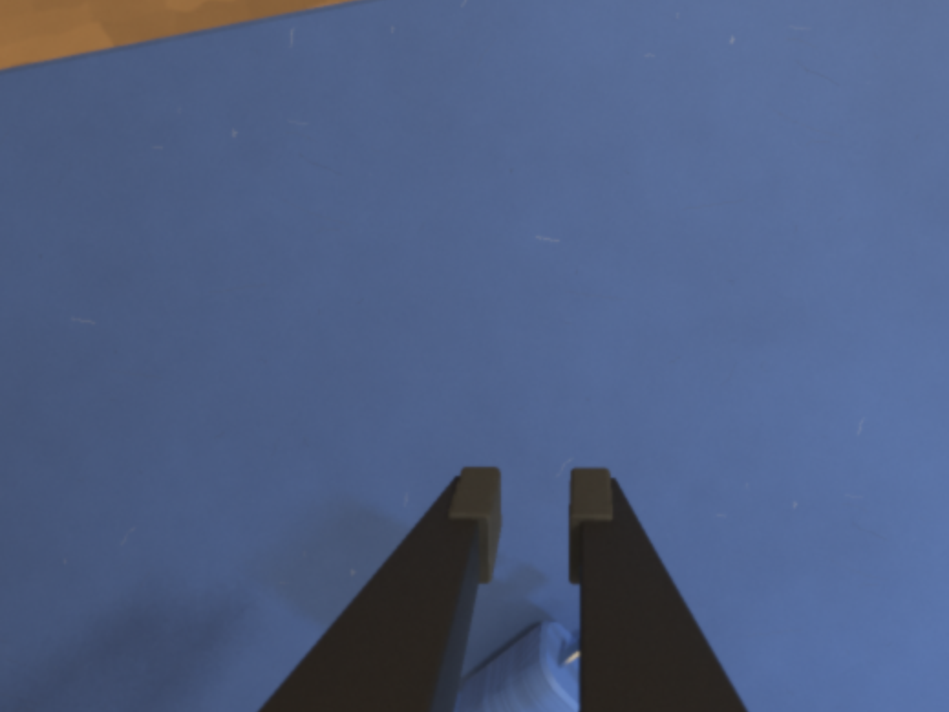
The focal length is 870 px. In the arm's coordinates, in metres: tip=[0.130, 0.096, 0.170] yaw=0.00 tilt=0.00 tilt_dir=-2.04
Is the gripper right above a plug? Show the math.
Plug: pixel (522, 700)
Spot straight below the gripper: (559, 294)
Error right in the picture ≈ -0.013 m
Error up in the picture ≈ -0.140 m
Picture right, in the arm's axes = (cos(yaw), sin(yaw)) = (cos(0.00), sin(0.00)) = (1.000, 0.000)
Picture up, in the arm's axes = (-sin(yaw), cos(yaw)) = (0.000, 1.000)
Move = error right × picture right + error up × picture up = -0.013 × (1.000, 0.000) + (-0.140) × (0.000, 1.000) = (-0.013, -0.140) m
Goal = tip + move = (0.130, 0.096) + (-0.013, -0.140) = (0.117, -0.044) m
Distance to move = √((-0.013)² + (-0.140)²) = 0.141 m
Lined up (within 0.02 m)? 0.141 ≥ 0.02, so no
